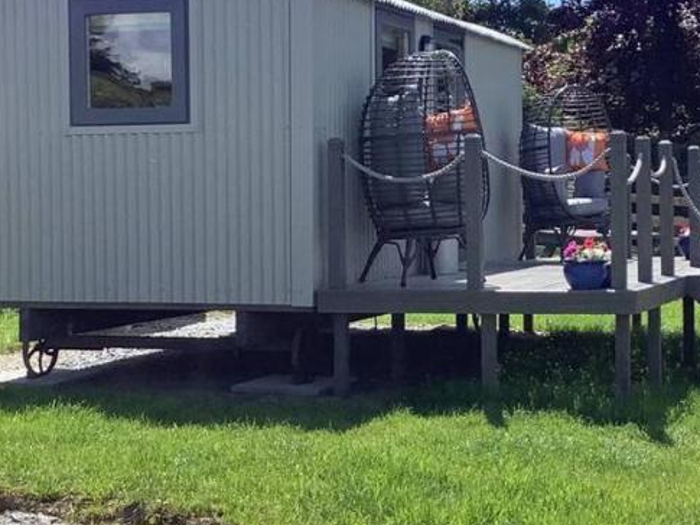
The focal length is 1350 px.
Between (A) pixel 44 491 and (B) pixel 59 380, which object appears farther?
(B) pixel 59 380

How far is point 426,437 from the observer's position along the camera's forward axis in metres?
6.67

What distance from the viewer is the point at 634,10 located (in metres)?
21.0

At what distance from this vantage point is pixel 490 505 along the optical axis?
5.04m

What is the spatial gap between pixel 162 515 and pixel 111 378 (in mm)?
4044

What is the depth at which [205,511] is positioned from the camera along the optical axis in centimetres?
535

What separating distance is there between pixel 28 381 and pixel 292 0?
3.08 meters

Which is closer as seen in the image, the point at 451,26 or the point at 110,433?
the point at 110,433

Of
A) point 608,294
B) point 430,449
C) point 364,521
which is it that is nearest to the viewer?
point 364,521

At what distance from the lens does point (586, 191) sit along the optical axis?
11489mm

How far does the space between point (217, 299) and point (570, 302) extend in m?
2.20

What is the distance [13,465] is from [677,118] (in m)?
17.4

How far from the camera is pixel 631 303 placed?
7920 mm

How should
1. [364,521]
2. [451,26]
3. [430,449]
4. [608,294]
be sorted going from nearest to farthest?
[364,521]
[430,449]
[608,294]
[451,26]

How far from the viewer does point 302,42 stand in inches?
319

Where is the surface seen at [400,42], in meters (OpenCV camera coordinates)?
(0.36, -1.58, 9.68)

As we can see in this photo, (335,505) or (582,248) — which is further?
(582,248)

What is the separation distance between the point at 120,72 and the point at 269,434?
2977mm

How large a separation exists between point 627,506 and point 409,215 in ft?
12.1

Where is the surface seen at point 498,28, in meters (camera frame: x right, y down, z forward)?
(3.24, -5.11, 29.22)

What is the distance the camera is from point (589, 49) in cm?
2152

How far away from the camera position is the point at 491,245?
35.2 ft

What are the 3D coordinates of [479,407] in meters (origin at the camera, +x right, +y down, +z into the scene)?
(0.73, 0.82, 7.62)
